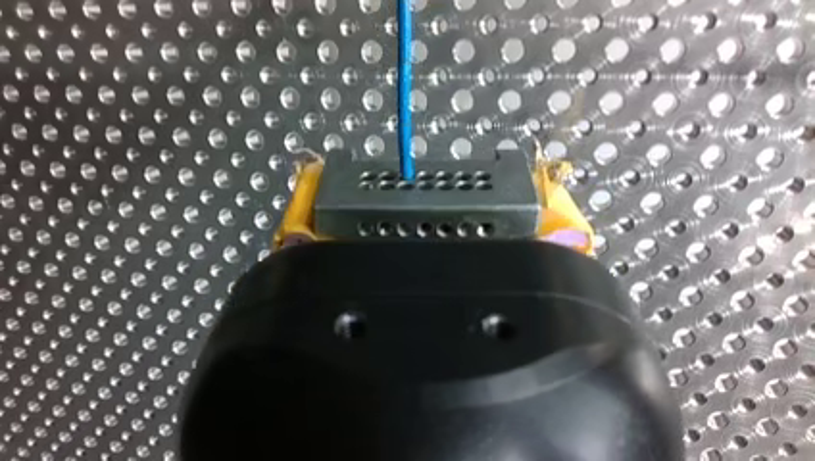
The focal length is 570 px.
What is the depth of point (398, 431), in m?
0.063
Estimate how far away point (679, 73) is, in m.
0.222
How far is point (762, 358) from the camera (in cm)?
24.9
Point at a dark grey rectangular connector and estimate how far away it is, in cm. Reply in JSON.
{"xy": [468, 198], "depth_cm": 11.1}
